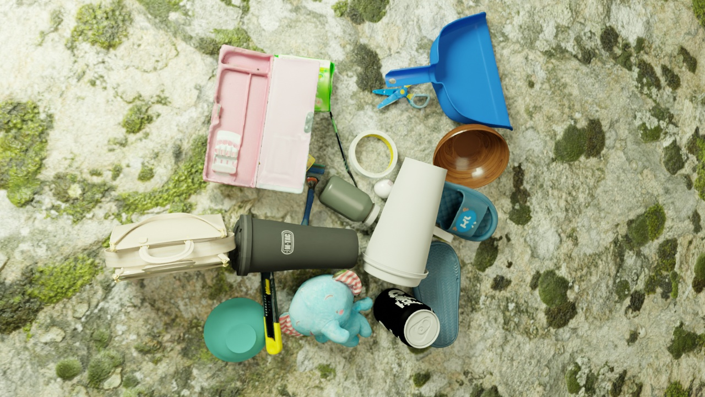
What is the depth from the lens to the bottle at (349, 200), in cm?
94.3
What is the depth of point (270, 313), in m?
0.92
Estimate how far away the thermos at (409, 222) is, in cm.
94.4
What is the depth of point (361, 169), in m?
0.96
